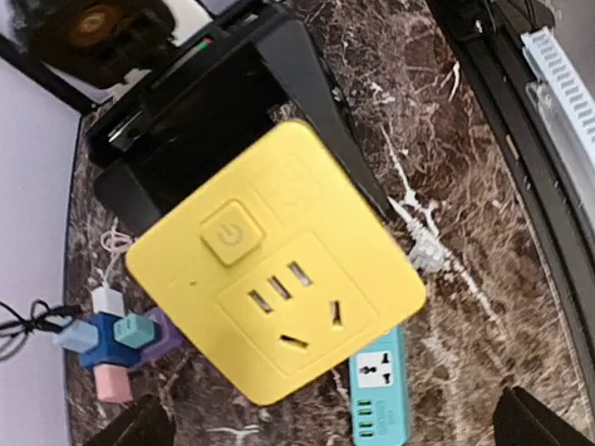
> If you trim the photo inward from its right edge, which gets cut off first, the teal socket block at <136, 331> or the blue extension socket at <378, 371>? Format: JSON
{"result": "the blue extension socket"}
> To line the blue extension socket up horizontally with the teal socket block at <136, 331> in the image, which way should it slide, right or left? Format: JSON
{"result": "left"}
